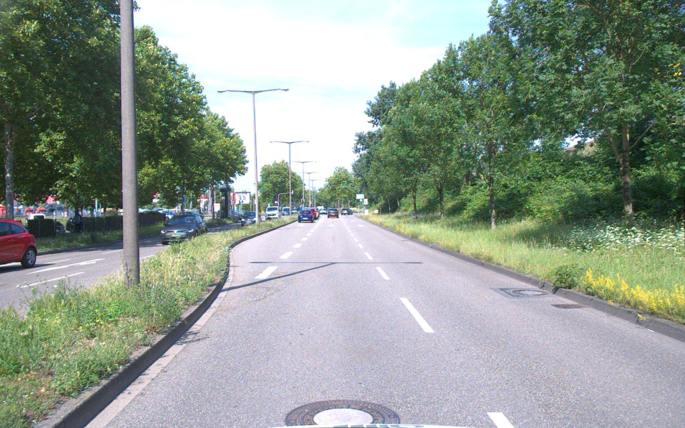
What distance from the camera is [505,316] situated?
849 centimetres

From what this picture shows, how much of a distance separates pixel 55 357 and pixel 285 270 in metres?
10.2

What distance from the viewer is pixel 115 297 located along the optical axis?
813 cm

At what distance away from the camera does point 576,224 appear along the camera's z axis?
2172 cm

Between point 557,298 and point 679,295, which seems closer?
point 679,295

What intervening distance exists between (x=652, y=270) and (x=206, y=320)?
7.97m

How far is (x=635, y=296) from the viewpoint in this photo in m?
8.54

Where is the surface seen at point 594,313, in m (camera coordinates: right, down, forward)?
(3.84, 1.53, 8.98)

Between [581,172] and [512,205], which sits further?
[512,205]

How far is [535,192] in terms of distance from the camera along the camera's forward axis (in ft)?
119

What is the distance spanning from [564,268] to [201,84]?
34.7 meters

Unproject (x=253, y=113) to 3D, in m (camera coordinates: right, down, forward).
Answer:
(-7.05, -6.87, 42.76)

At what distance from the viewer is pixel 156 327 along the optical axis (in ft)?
20.9

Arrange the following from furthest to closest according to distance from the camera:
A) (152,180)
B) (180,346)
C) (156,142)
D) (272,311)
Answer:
1. (152,180)
2. (156,142)
3. (272,311)
4. (180,346)

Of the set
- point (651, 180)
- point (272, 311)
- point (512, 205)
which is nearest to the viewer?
point (272, 311)

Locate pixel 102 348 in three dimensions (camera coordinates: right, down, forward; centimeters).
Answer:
(-220, 118, 517)

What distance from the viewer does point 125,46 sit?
27.8 ft

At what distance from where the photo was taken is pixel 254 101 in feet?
141

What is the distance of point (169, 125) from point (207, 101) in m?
4.61

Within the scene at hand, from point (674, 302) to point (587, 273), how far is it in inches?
118

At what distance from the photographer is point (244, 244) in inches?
1067

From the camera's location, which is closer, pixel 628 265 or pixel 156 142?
pixel 628 265

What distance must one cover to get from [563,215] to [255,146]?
79.0 feet
